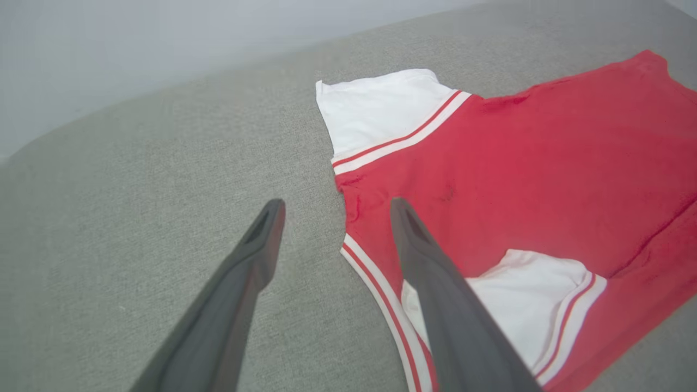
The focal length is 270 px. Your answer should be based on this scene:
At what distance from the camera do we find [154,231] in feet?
0.760

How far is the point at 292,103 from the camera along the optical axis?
0.305 m

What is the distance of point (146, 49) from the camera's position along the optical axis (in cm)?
43.3

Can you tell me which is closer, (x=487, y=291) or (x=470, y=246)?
(x=487, y=291)

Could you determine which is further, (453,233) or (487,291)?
(453,233)

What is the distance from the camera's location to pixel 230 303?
0.067 metres

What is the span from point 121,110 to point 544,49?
1.801ft

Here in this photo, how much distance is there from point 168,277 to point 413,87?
0.967 feet

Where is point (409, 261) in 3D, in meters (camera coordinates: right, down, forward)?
(0.019, 0.023, 0.083)

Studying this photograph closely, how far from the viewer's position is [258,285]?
0.081 metres

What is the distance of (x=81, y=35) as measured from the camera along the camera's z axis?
1.251ft

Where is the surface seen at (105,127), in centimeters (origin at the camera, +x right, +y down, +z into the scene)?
(-29.4, -7.4, 31.1)

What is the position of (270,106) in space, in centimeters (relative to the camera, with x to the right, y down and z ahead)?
(-8.9, -9.3, 30.4)

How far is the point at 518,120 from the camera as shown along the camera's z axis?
0.900 ft

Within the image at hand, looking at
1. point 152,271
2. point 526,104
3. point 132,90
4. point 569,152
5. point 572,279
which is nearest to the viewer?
point 572,279

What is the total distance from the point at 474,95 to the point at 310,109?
18.1cm

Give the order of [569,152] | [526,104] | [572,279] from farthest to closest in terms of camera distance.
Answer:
[526,104] → [569,152] → [572,279]

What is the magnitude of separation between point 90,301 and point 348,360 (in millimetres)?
214

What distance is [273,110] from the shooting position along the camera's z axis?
0.301m

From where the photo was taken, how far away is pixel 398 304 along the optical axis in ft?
0.652

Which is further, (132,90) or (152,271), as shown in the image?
(132,90)

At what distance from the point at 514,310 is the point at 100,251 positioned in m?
0.341

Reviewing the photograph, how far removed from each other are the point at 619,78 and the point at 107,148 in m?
0.608
